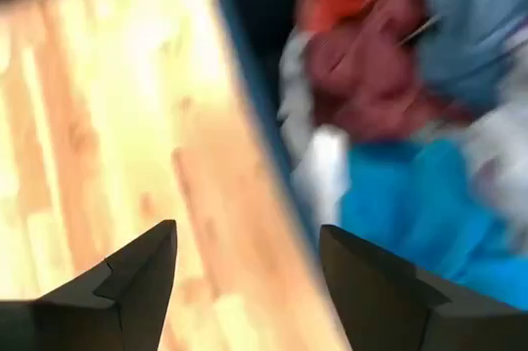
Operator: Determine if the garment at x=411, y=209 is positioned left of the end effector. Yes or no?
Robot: no
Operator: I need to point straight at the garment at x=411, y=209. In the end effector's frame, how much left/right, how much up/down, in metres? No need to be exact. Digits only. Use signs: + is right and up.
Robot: (0.11, -0.03)
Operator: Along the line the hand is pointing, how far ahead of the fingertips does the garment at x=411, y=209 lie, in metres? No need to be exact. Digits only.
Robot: 0.09
